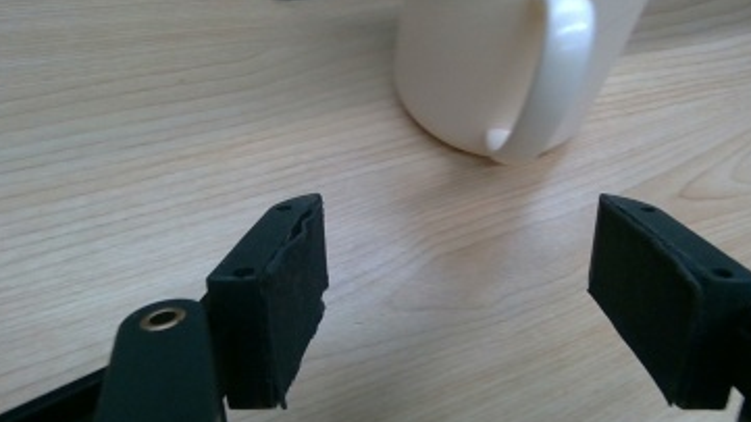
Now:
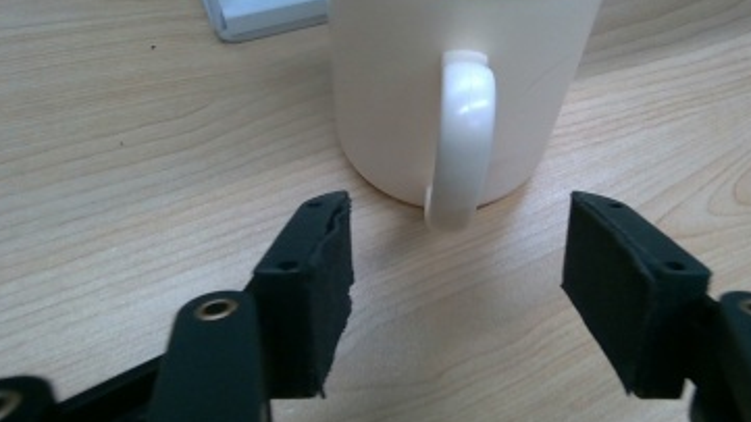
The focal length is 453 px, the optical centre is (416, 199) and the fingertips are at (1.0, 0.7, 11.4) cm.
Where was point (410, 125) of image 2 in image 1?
[484, 65]
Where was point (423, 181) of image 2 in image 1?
[483, 126]
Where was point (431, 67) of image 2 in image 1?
[521, 1]
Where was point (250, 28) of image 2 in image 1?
out of view
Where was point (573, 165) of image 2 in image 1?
[609, 130]
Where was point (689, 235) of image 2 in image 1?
[717, 198]
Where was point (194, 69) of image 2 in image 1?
[248, 20]
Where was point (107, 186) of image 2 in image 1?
[168, 117]
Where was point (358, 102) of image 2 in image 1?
[434, 44]
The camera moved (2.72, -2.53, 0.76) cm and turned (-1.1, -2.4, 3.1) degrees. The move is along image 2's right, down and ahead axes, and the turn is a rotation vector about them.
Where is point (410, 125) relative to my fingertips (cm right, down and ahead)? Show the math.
In image 1: (484, 65)
Lens distortion: small
Without the rotation = (484, 65) rotated by (1.1, 2.4, -3.1) degrees = (496, 50)
Shift in x = 496 - 410 = 86 px
Pixels from centre = 496 - 416 = 80 px
Depth = (focal length * move right - pixels from centre * move ahead) / shift = (453 * 2.72 - 80 * 0.76) / 86 = (1232.16 - 60.8) / 86 = 1171.36 / 86 = 13.6 cm
Right of the camera = (x - centre x) * depth / focal length = (410 - 416) * 13.6 / 453 = -0.2 cm
Down from the camera = (y - centre y) * depth / focal length = (125 - 199) * 13.6 / 453 = -2.2 cm
Offset = (right, down, depth) - fingertips = (-0.2, -2.2, 13.6) - (1.0, 0.7, 11.4) = (-1.2, -2.9, 2.2) cm
Between the fingers? no
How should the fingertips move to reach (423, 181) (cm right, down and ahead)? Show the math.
In image 1: (483, 126)
Lens distortion: small
Without the rotation = (483, 126) rotated by (1.1, 2.4, -3.1) degrees = (498, 112)
Shift in x = 498 - 423 = 75 px
Pixels from centre = 498 - 416 = 82 px
Depth = (focal length * move right - pixels from centre * move ahead) / shift = (453 * 2.72 - 82 * 0.76) / 75 = (1232.16 - 62.32) / 75 = 1169.84 / 75 = 15.6 cm
Right of the camera = (x - centre x) * depth / focal length = (423 - 416) * 15.6 / 453 = 0.2 cm
Down from the camera = (y - centre y) * depth / focal length = (181 - 199) * 15.6 / 453 = -0.6 cm
Offset = (right, down, depth) - fingertips = (0.2, -0.6, 15.6) - (1.0, 0.7, 11.4) = (-0.8, -1.3, 4.2) cm
Between the fingers? no
